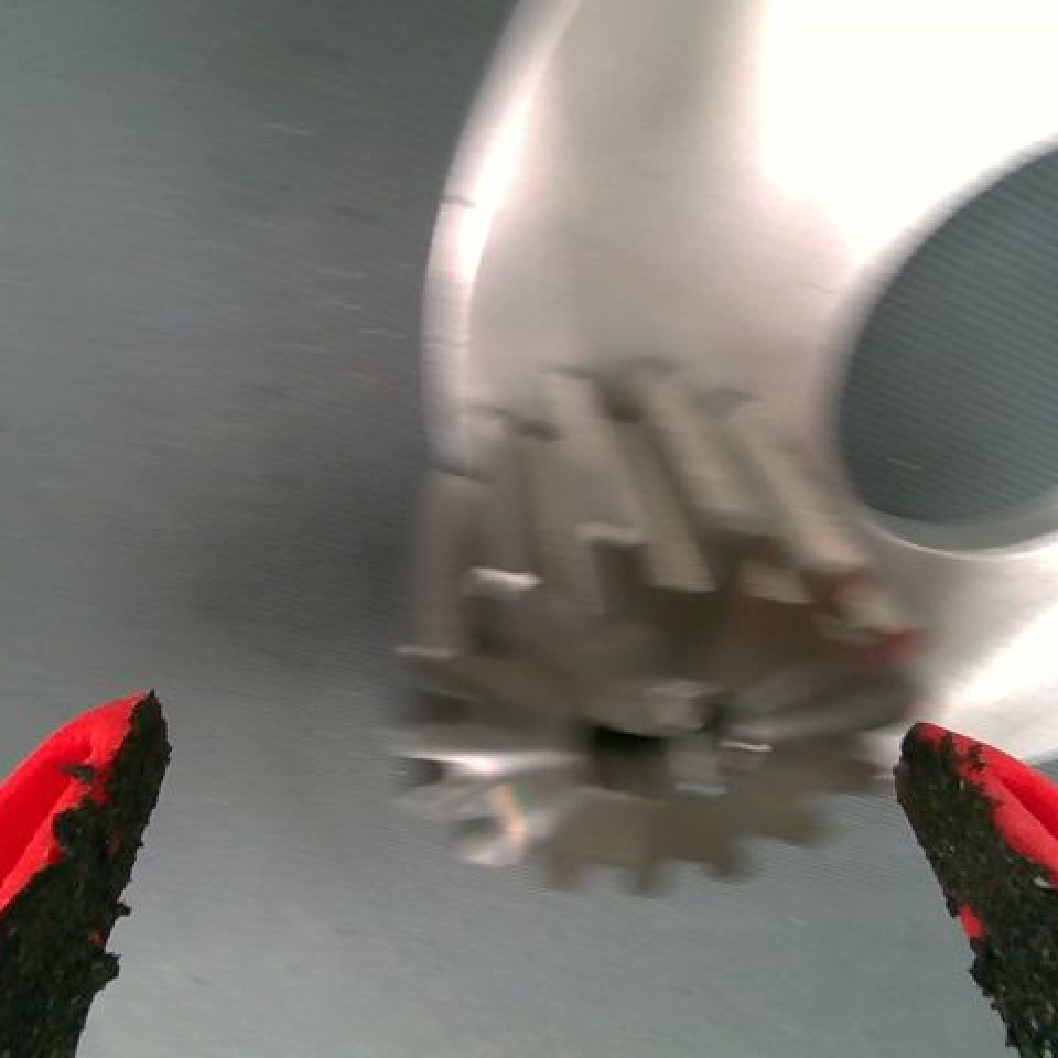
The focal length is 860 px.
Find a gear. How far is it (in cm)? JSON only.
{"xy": [657, 649], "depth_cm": 7.6}
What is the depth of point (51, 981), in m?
0.07
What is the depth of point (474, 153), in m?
0.09
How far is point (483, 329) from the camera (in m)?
0.10
